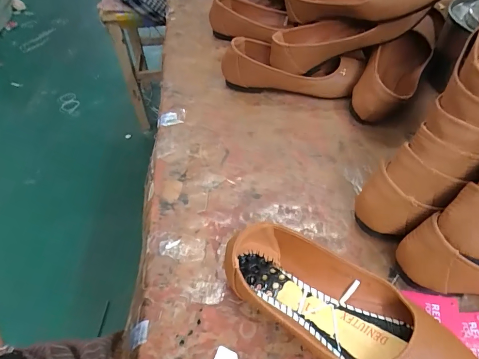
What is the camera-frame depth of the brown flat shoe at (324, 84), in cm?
55.8
